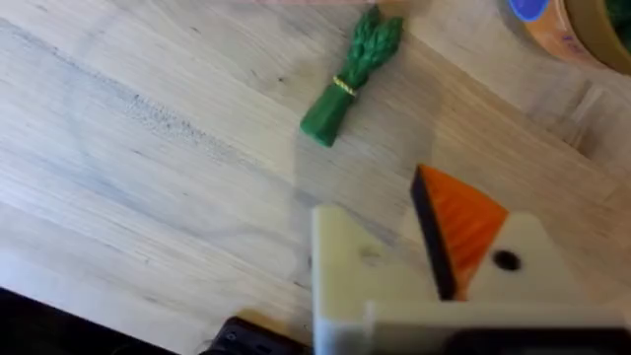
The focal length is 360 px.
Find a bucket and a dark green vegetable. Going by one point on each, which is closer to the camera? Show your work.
Bucket: pixel (582, 35), depth ≈ 20.7 cm
Dark green vegetable: pixel (351, 80), depth ≈ 26.5 cm
Depths: 20.7 < 26.5
Answer: bucket
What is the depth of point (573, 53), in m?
0.22
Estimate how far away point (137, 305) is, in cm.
32.1
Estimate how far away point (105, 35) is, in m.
0.26
